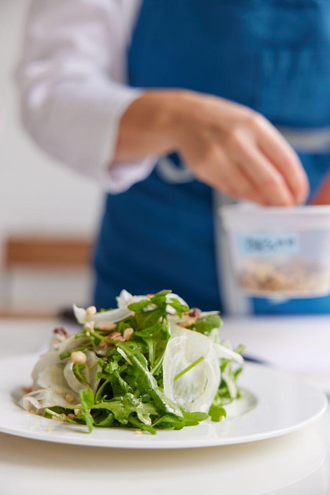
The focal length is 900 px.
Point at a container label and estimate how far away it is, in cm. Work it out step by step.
Location: (268, 243)
Edge pixels: (238, 243), (299, 243)
Size in the image = 299 - 238 = 61 px
Physical size ≈ 6.1 cm
Depth = focal length · physical size / size in the image = 900 · 6.1 / 61 = 90.0 cm
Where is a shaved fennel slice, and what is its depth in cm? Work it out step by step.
Location: (196, 377)
Edge pixels: (184, 328), (196, 410)
Size in the image = √((196 - 184)² + (410 - 328)²) = 83 px
Physical size ≈ 6.0 cm
Depth = focal length · physical size / size in the image = 900 · 6.0 / 83 = 65.1 cm
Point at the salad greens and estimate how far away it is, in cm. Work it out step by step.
Location: (137, 367)
Edge pixels: (34, 380), (240, 355)
Size in the image = √((240 - 34)² + (380 - 355)²) = 208 px
Physical size ≈ 15.1 cm
Depth = focal length · physical size / size in the image = 900 · 15.1 / 208 = 65.3 cm
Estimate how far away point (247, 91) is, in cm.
107.7
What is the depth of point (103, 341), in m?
0.668
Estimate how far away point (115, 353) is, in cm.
64.9
